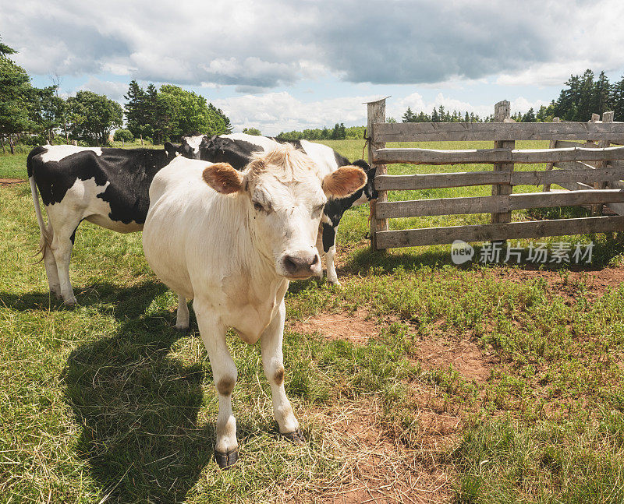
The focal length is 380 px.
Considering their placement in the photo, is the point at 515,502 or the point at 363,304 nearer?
the point at 515,502

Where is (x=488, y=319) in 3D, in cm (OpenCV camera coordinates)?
(223, 86, 478)

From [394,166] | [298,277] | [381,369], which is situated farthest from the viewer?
[394,166]

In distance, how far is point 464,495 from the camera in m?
2.58

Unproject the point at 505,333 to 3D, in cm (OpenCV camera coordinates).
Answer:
(228, 97, 446)

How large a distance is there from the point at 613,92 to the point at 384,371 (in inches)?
3821

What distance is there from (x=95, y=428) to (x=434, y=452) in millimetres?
2755

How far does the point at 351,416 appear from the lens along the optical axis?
3400 millimetres

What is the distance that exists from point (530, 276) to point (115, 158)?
6.88 metres

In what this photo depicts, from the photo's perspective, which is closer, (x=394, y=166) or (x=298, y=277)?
(x=298, y=277)

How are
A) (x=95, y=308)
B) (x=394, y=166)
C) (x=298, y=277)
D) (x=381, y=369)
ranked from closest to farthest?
1. (x=298, y=277)
2. (x=381, y=369)
3. (x=95, y=308)
4. (x=394, y=166)

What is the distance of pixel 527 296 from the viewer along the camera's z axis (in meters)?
5.09

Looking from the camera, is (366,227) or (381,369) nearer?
(381,369)

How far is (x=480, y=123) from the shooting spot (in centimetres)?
689

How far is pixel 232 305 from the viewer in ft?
9.37

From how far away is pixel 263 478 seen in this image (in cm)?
281

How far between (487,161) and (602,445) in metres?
5.15

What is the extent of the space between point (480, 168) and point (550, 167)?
5.22 meters

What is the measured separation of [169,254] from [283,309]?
51.0 inches

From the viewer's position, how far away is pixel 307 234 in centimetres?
234

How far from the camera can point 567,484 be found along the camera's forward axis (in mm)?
2559

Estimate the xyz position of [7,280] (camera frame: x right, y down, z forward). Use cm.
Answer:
(-463, 44, 575)

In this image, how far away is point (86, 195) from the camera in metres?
5.70
